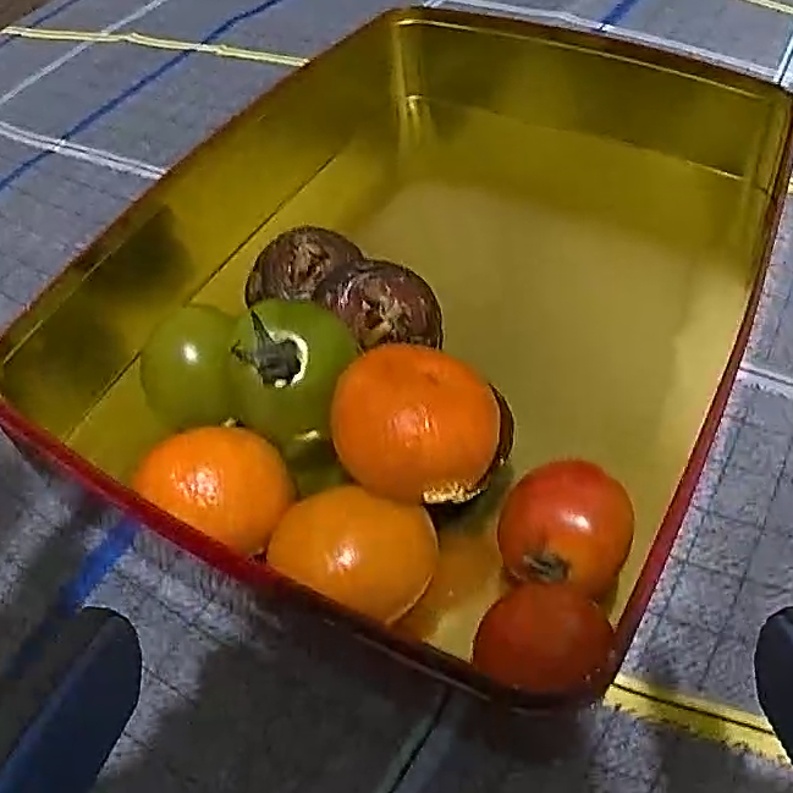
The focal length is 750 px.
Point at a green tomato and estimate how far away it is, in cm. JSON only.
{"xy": [286, 347], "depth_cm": 17.2}
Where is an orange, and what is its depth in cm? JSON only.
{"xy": [219, 480], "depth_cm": 16.7}
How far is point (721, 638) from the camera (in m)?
0.17
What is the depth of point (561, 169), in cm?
28.9
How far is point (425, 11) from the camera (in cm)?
29.0
